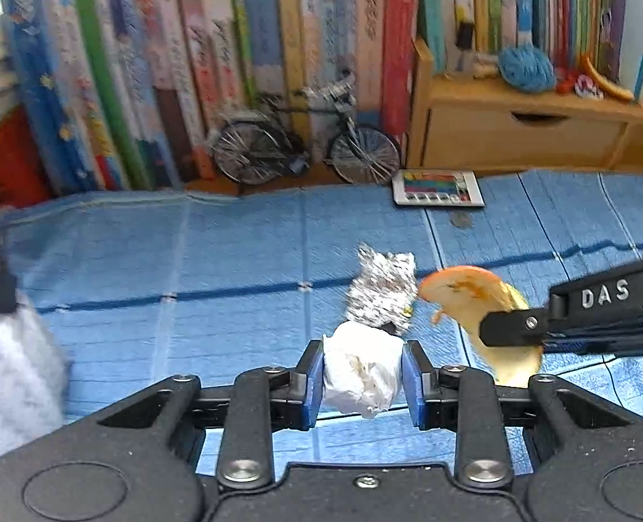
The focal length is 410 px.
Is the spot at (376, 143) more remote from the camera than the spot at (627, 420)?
Yes
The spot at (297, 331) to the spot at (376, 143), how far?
Approximately 18.2cm
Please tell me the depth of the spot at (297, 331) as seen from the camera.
Approximately 29.1cm
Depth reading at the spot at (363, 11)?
Approximately 29.5cm
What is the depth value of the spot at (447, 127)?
Approximately 35.4cm
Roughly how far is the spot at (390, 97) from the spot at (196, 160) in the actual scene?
Approximately 19.4cm
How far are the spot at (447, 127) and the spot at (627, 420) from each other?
Approximately 33.5cm
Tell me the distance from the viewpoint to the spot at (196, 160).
Approximately 38.8cm
